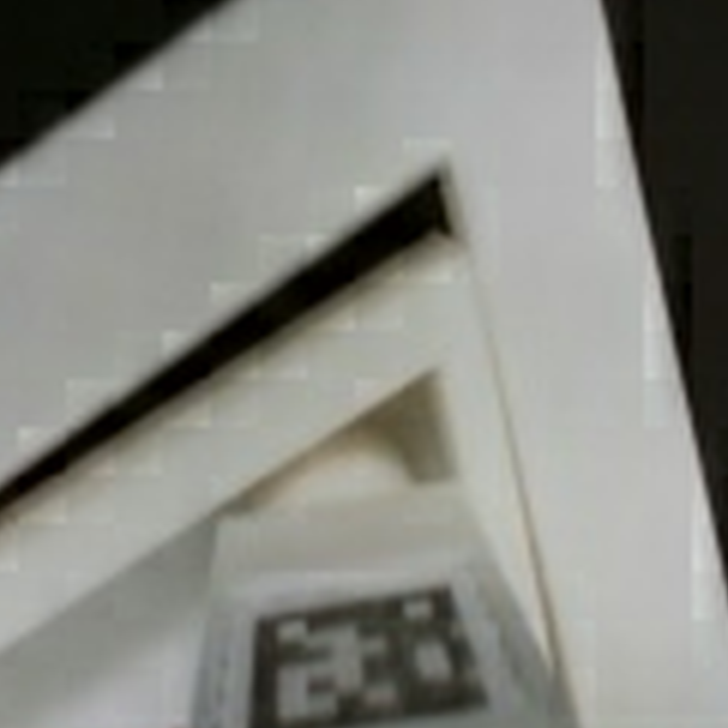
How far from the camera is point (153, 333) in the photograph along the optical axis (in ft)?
0.368

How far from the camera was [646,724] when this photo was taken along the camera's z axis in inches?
4.71

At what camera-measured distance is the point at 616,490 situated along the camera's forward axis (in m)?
0.116

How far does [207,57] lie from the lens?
10.9 centimetres

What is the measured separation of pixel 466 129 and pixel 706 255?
0.162 ft

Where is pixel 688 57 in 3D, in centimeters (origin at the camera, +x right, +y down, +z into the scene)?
(4.6, -2.5, 13.9)

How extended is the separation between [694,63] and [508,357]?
0.046m

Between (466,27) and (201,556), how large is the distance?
0.051 m

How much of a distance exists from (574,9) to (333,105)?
2.8cm

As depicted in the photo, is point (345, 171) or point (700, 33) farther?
point (700, 33)

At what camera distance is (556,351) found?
0.375 ft

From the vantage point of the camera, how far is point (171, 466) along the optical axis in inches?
4.37

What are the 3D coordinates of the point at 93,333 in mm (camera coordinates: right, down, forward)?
(-32, -2, 112)

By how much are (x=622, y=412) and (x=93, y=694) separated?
0.070 meters

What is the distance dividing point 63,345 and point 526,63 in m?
0.058

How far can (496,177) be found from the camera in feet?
0.366

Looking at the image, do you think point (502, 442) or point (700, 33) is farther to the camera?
point (700, 33)

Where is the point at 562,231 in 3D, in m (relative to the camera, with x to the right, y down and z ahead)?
(0.023, -0.009, 0.113)

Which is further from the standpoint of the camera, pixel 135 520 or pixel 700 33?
pixel 700 33

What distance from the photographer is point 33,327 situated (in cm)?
11.1

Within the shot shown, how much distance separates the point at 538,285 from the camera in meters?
0.113
